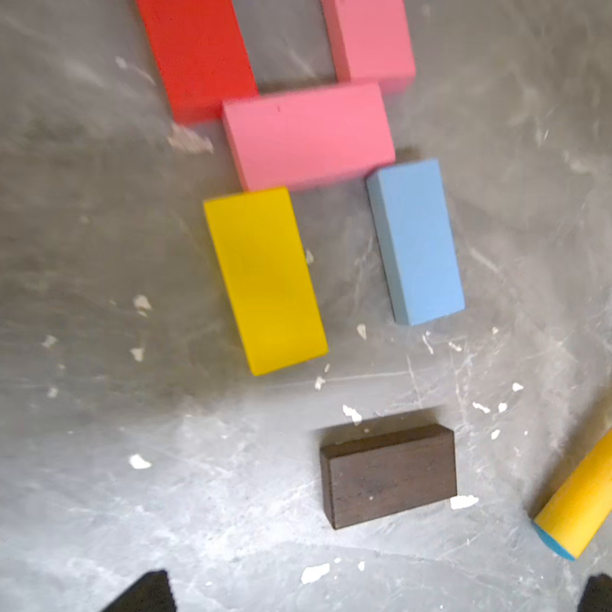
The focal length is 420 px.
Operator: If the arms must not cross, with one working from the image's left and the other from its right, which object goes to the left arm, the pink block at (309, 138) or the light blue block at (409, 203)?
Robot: the pink block
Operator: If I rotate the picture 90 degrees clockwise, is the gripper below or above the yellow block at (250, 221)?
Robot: below
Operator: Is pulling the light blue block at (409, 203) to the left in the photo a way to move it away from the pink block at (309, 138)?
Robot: no
